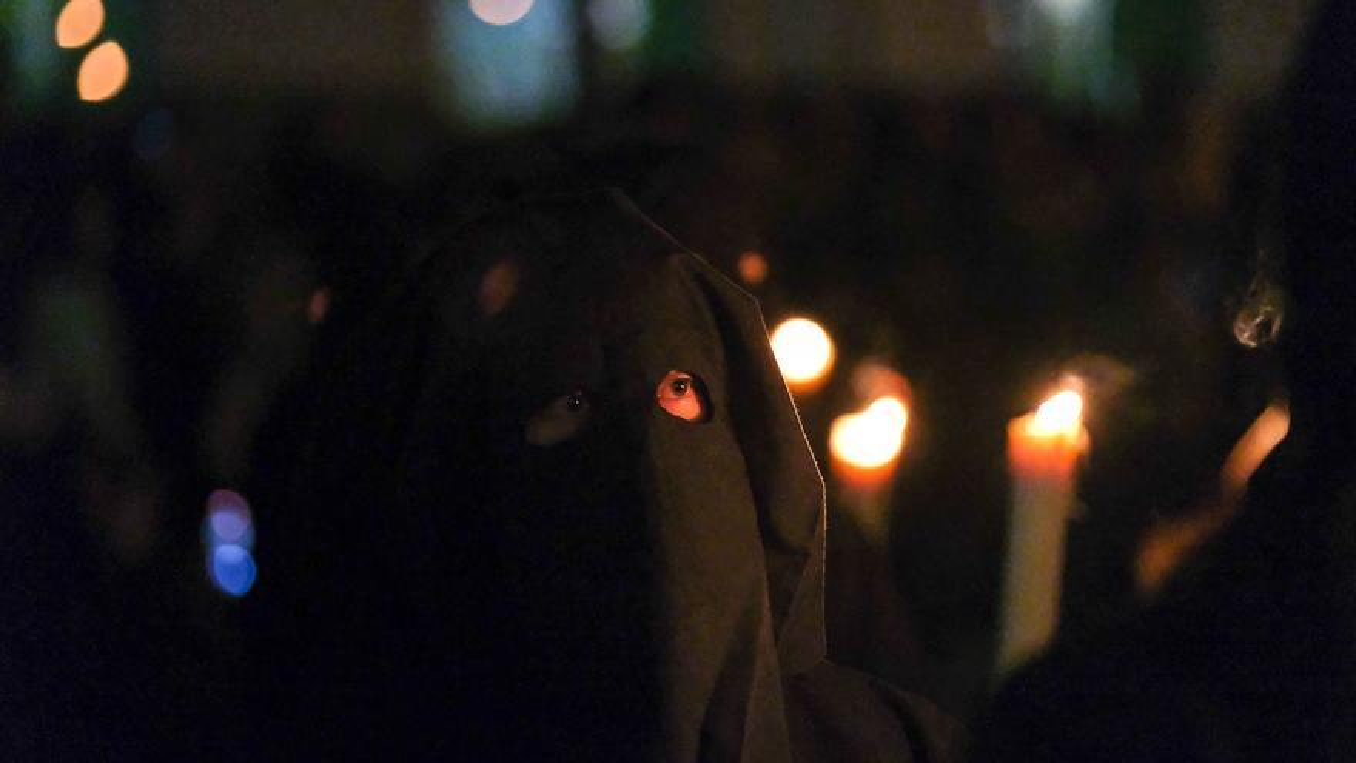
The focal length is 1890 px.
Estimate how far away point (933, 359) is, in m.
1.168
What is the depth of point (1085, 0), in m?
1.108
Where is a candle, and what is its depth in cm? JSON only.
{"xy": [1037, 523], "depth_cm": 112.2}
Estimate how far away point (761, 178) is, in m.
1.129
